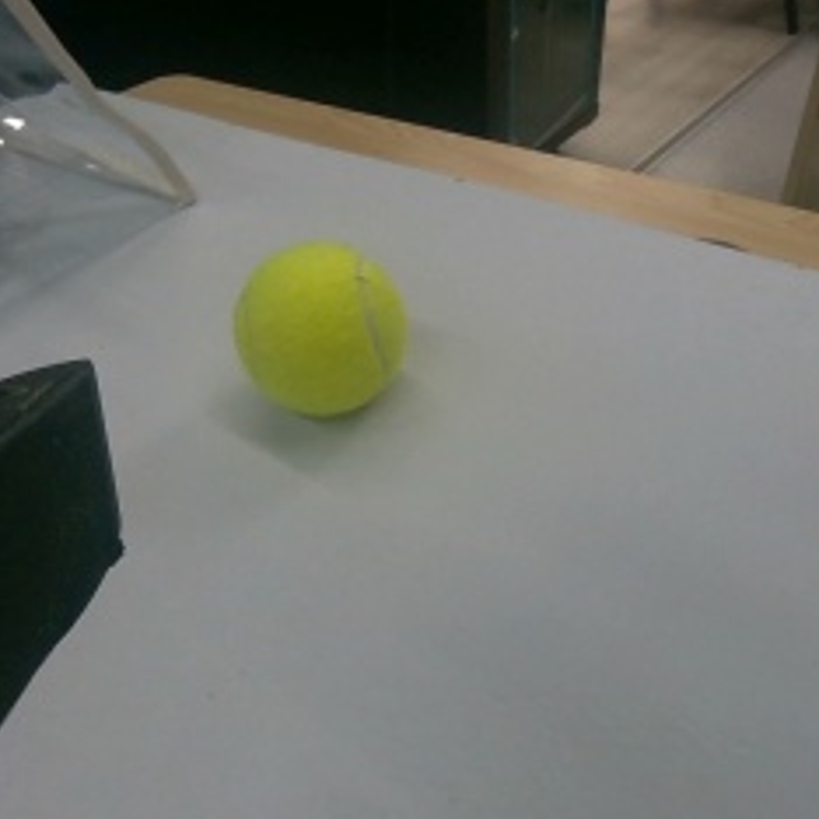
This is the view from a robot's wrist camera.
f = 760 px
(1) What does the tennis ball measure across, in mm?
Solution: approximately 62 millimetres
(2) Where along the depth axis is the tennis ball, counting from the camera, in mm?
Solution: approximately 268 millimetres
